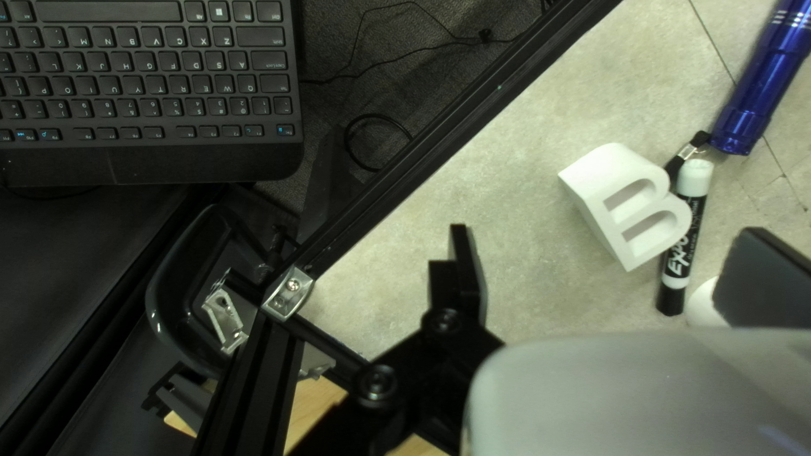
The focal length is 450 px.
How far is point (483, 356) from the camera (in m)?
0.092
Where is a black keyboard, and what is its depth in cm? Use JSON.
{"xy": [143, 98], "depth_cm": 40.7}
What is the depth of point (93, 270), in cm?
58.4
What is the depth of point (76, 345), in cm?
53.9
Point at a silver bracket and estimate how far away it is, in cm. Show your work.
Pixel: (289, 294)
Endpoints: (273, 316), (304, 272)
Size in the image = sqrt((304 - 273)^2 + (316 - 272)^2) = 54 px
Actual size: about 3.7 cm
Depth = focal length * actual size / size in the image = 450 * 3.7 / 54 = 30.8 cm
